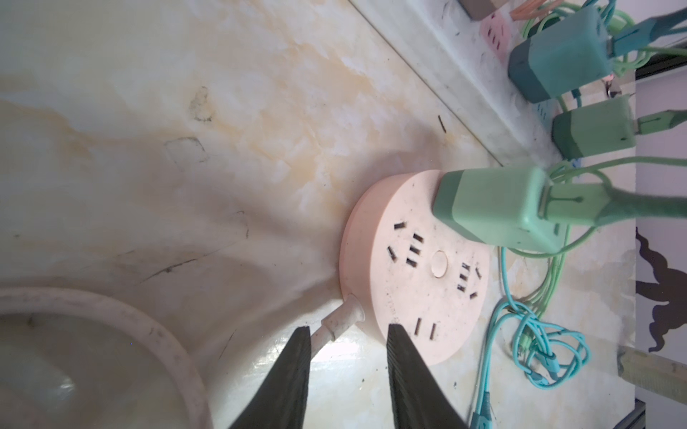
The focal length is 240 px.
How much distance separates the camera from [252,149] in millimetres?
111

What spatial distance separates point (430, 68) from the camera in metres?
0.160

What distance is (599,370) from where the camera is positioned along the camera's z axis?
1.223ft

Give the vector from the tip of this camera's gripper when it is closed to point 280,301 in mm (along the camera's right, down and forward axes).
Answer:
(-32, -7, 21)

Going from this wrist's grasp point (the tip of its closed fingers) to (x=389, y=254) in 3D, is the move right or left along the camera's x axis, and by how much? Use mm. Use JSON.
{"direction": "right", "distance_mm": 21}

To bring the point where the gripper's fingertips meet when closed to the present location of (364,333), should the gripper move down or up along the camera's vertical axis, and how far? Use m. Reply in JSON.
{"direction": "down", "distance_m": 0.020}

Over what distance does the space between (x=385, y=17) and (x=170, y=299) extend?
0.562 ft

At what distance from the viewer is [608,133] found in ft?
0.637

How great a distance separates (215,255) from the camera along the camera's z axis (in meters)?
0.102

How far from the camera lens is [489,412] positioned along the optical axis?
19.5cm

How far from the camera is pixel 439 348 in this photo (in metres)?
0.132

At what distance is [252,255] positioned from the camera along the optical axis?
4.32 inches

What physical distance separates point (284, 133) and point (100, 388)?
113mm

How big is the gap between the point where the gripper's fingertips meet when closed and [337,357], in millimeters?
46

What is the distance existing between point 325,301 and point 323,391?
1.74 inches

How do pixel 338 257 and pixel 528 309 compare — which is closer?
pixel 338 257

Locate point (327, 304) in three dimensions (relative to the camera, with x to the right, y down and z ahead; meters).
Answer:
(-0.010, 0.050, 0.129)

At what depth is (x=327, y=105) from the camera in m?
0.132

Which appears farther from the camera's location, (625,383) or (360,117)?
(625,383)

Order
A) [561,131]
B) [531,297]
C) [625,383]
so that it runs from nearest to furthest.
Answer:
[561,131] < [531,297] < [625,383]

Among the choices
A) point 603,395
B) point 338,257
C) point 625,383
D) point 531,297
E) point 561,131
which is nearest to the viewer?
point 338,257

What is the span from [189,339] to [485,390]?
8.79 inches

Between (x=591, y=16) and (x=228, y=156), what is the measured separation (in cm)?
21.9

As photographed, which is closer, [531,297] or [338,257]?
[338,257]

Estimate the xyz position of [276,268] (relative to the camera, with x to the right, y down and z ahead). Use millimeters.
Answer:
(-34, 28, 115)

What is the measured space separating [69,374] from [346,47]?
0.176m

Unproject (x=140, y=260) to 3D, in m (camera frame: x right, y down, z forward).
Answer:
(-0.077, 0.019, 0.089)
